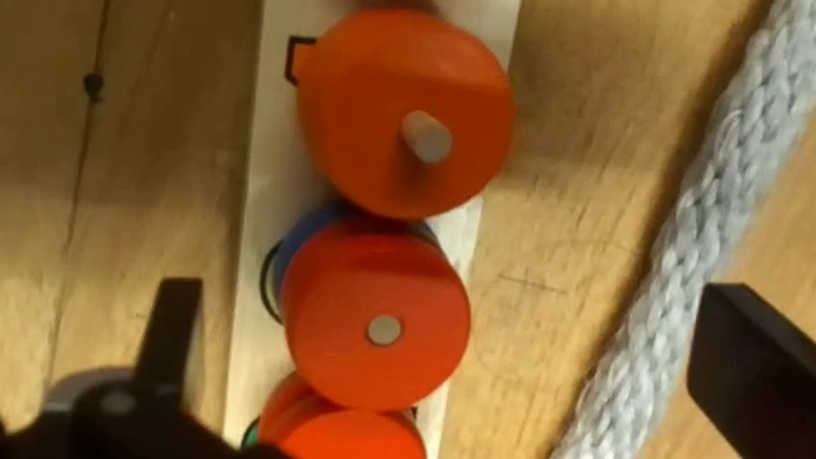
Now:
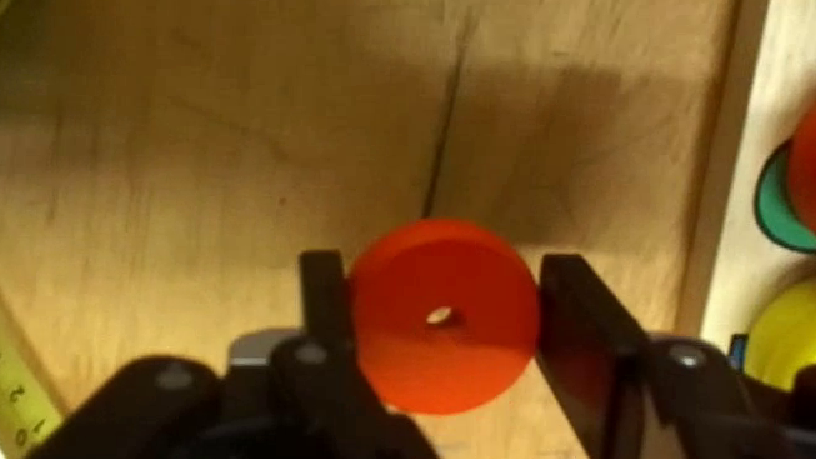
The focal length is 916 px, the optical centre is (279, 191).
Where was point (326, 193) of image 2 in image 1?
out of view
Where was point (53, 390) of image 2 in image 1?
out of view
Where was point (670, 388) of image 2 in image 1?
on the gripper
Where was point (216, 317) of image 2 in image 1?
out of view
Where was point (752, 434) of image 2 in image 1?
on the gripper
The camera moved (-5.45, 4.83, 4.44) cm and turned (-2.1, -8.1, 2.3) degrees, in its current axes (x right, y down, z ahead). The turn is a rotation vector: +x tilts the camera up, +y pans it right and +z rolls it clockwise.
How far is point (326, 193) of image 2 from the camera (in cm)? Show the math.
Same point in image 1: out of view, so can't triangulate
Depth ≈ 18.8 cm
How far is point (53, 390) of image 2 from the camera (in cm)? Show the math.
Same point in image 1: out of view, so can't triangulate
Depth ≈ 20.6 cm
